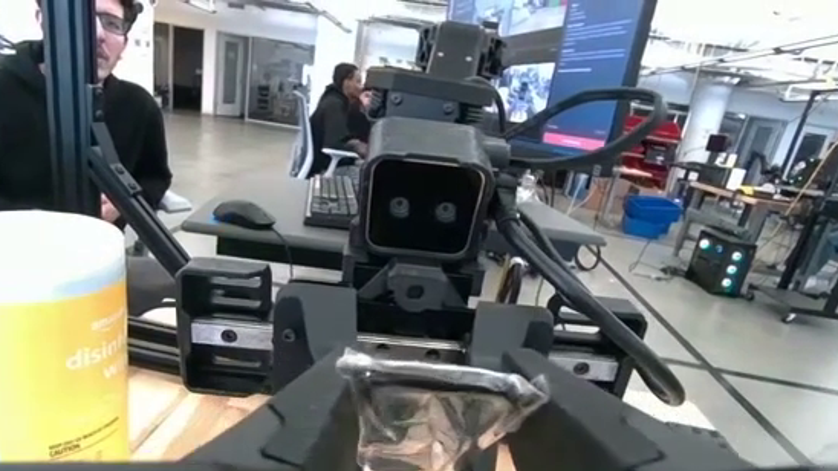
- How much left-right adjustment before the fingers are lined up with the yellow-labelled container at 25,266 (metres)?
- Left by 0.216 m.
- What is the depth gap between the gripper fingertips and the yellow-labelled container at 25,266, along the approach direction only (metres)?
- 0.170 m.
